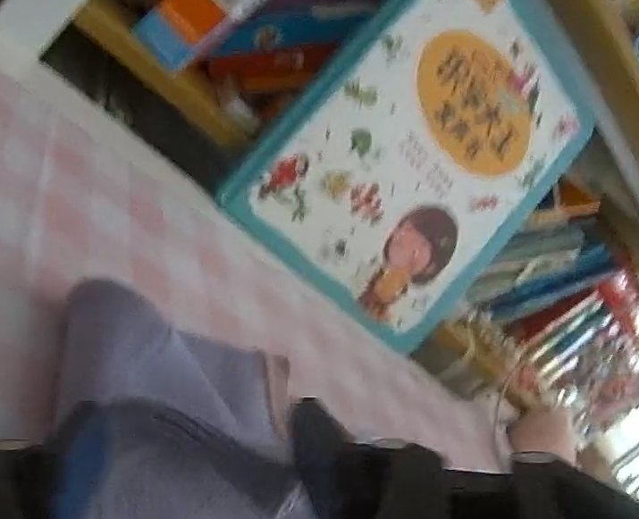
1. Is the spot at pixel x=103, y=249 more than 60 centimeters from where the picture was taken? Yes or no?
No.
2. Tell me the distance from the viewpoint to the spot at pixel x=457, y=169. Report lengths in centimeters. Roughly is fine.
53 centimeters.
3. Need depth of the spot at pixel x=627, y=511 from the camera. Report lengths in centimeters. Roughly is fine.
8 centimeters.
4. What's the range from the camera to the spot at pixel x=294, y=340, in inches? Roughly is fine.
16 inches.
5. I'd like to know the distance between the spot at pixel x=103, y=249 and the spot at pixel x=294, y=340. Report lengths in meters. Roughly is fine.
0.15 meters.
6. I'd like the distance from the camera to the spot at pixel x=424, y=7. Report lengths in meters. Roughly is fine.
0.45 meters.
